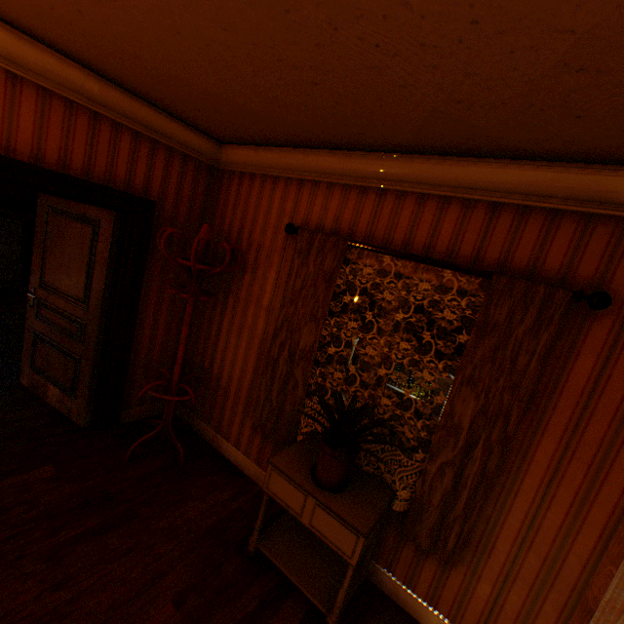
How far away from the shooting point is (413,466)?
2.97 metres

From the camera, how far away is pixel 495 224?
201 centimetres

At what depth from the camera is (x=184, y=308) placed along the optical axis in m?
3.67

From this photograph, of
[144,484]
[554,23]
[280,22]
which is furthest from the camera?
[144,484]

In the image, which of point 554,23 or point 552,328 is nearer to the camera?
point 554,23

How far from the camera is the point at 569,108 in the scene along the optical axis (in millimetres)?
1303

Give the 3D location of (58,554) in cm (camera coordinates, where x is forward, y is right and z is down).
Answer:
(209, -169, 162)

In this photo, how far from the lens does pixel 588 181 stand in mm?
1700

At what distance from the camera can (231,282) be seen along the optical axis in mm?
3365

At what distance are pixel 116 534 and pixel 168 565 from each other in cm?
47

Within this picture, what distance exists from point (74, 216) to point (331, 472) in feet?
11.2

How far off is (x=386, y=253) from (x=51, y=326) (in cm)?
360

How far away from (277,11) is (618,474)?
2.77 m

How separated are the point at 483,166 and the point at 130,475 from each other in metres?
3.74

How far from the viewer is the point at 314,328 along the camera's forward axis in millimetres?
2633

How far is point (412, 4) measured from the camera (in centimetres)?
101

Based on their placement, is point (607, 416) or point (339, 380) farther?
point (339, 380)

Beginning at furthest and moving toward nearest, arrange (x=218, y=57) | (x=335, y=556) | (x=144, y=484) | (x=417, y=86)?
(x=144, y=484) > (x=335, y=556) > (x=218, y=57) > (x=417, y=86)

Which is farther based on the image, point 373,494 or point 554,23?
point 373,494

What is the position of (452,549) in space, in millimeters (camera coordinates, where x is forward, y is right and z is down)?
(2080, 939, 1583)

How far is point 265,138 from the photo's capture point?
275 centimetres

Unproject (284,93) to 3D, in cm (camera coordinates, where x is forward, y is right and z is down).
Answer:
(183, -16, -129)

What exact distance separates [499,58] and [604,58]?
31cm
